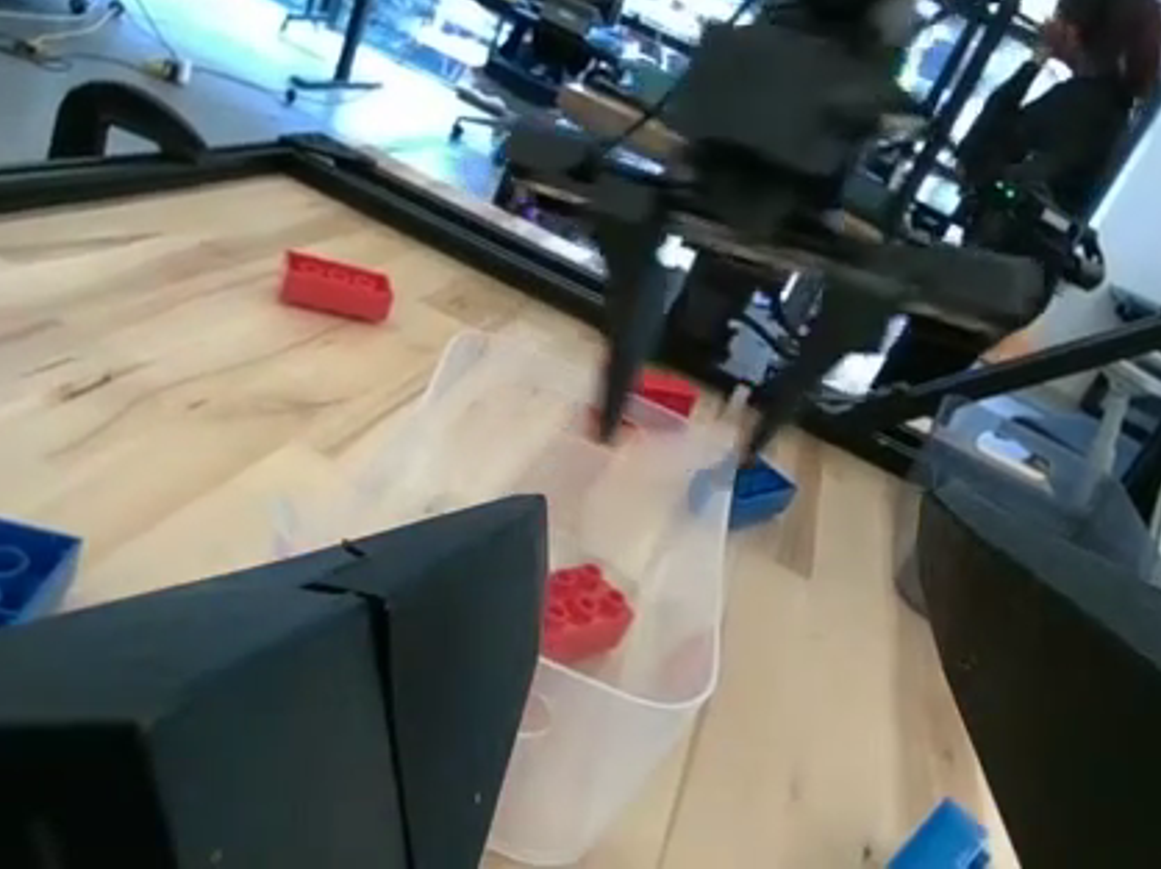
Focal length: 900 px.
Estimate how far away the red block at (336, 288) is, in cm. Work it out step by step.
Actual span: about 6.3 cm
Endpoints: (284, 275), (389, 302)
Apparent span = sqrt((389 - 284)^2 + (302 - 275)^2) = 108 px
Depth = focal length * actual span / apparent span = 900 * 6.3 / 108 = 52.5 cm
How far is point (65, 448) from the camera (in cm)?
35.9
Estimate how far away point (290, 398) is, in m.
0.456
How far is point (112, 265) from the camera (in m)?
0.500
